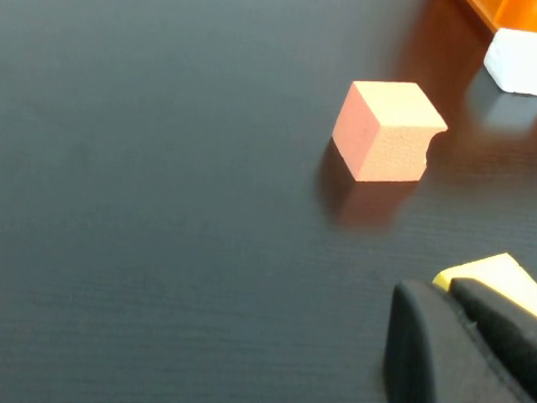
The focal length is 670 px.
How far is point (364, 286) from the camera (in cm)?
29.3
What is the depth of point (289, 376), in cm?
25.2
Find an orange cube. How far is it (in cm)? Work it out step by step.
Position in the image: (388, 123)
Endpoints: (334, 131), (444, 131)
Size in the image = 444 − 334 = 110 px
Real size ≈ 5.6 cm
Depth = focal length × real size / size in the image = 670 × 5.6 / 110 = 34.1 cm
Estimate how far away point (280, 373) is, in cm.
25.2
